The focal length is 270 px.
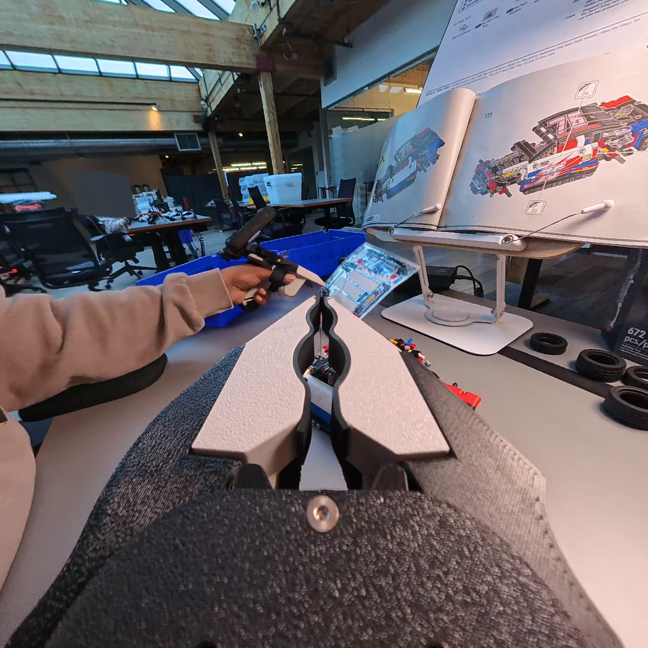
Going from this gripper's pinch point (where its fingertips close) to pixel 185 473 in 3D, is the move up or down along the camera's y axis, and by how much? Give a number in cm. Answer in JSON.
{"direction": "down", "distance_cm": 4.7}

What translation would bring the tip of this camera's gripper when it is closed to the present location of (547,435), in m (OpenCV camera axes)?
(0.225, 0.127, 0.122)

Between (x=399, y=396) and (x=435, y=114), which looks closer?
(x=399, y=396)

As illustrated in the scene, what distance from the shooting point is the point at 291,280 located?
512 millimetres

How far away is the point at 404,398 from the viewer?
0.254 ft

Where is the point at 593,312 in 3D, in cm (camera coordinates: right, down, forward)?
(182.5, -7.9, 184.4)

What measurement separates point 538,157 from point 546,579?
43.0 centimetres

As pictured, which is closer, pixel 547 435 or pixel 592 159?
pixel 547 435

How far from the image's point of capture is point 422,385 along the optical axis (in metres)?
0.08

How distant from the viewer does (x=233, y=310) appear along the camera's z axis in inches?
23.55

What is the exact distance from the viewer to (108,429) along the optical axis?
0.35 m

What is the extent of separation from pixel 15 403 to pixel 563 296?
9.358 feet

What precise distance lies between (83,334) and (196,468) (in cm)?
48.7

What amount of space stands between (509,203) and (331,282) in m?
0.31

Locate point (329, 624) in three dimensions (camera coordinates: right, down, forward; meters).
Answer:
(0.001, 0.042, 0.038)

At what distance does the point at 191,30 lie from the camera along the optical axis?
424.5 centimetres

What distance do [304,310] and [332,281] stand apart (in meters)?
0.44

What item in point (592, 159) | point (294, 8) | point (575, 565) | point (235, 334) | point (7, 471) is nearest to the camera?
point (575, 565)

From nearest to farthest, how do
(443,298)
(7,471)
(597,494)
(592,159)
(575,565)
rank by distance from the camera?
(575,565), (597,494), (7,471), (592,159), (443,298)

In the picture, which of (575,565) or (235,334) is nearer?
(575,565)

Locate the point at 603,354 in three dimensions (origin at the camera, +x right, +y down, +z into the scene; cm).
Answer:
(35.5, 3.8, 34.6)

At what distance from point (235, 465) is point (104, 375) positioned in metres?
0.49

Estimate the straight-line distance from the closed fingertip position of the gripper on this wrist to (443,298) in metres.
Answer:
0.52

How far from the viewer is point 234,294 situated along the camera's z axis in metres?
0.50

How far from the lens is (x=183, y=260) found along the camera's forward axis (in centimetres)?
292.2

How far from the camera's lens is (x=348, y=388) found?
8.0 centimetres

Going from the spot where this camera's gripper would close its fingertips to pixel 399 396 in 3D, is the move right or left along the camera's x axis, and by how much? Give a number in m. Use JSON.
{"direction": "right", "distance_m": 0.022}
